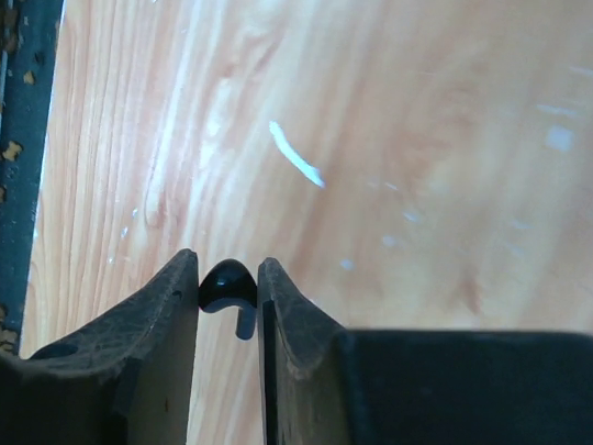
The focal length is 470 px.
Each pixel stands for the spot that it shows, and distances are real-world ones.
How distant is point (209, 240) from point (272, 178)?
0.04m

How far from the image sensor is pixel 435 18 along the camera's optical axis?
0.19 metres

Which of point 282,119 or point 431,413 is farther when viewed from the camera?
point 282,119

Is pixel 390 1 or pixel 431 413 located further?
pixel 390 1

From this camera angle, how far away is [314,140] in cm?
20.2

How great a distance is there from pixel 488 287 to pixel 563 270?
0.03m

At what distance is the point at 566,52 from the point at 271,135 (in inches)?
4.71

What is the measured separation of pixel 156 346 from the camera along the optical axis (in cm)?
8.3

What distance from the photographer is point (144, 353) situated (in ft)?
0.25

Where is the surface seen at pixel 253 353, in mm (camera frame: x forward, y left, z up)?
(234, 22, -65)

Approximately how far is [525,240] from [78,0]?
0.22 m

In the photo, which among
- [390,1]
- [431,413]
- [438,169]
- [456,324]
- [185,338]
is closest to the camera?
[431,413]

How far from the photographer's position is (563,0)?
0.19 metres

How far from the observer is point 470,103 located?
0.20 meters

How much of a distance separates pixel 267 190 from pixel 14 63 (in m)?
0.14

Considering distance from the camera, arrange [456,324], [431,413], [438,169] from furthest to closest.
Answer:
[456,324], [438,169], [431,413]

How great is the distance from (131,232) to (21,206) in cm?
6.9

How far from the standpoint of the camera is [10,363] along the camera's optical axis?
1.51 inches

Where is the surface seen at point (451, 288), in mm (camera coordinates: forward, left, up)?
(224, -70, -30)

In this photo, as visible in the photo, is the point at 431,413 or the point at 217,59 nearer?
the point at 431,413

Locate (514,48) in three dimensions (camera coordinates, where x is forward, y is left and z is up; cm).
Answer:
(19.2, -8.5, 6.8)

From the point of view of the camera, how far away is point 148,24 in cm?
18.7

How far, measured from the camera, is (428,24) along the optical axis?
189 mm
